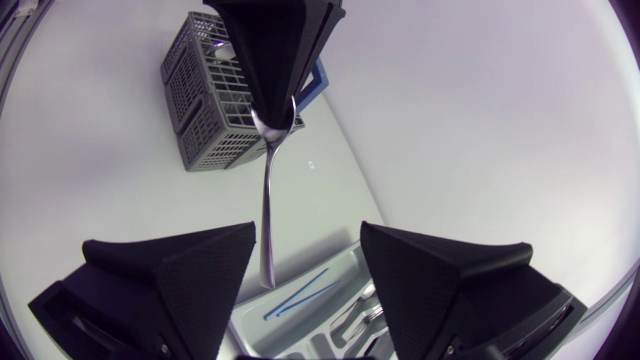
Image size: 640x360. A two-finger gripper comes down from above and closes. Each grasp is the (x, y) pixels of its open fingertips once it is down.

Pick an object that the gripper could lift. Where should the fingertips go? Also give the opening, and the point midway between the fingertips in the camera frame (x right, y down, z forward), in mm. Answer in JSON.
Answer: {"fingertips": [[236, 292], [257, 258]], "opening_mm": 32, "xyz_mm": [-44, 74, 142]}

